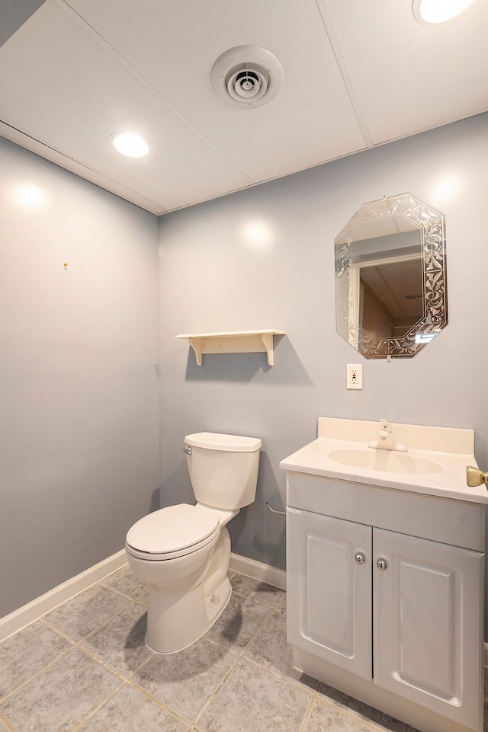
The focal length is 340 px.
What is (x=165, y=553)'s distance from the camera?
137 cm

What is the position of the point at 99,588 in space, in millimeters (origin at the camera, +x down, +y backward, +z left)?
(1234, -1891, 801)

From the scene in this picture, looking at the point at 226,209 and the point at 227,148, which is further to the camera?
the point at 226,209

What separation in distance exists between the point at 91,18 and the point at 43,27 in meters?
0.16

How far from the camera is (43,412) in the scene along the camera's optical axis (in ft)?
5.60

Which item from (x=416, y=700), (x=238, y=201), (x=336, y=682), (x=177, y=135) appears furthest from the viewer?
(x=238, y=201)

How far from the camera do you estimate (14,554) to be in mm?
1579

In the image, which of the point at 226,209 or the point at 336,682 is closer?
the point at 336,682

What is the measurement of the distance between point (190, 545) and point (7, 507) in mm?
875

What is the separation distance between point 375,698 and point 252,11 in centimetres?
230

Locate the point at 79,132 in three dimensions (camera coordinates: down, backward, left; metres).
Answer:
(-1.04, -1.52, 0.73)

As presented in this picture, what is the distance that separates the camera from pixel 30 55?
1149mm

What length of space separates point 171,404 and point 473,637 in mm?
1854

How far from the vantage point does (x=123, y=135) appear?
1544 millimetres

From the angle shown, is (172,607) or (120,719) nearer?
(120,719)

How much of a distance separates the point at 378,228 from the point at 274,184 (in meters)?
0.66

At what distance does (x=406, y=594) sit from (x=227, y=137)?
1.94m

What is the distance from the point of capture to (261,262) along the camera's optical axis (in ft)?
6.42

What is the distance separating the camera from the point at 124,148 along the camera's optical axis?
5.33 feet

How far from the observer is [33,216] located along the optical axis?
1662 millimetres

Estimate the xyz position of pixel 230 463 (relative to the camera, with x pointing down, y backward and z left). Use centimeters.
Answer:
(52, -182, 7)

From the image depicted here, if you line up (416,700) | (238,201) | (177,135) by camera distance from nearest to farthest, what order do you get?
(416,700) → (177,135) → (238,201)

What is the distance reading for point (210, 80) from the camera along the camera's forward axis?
1.25 metres
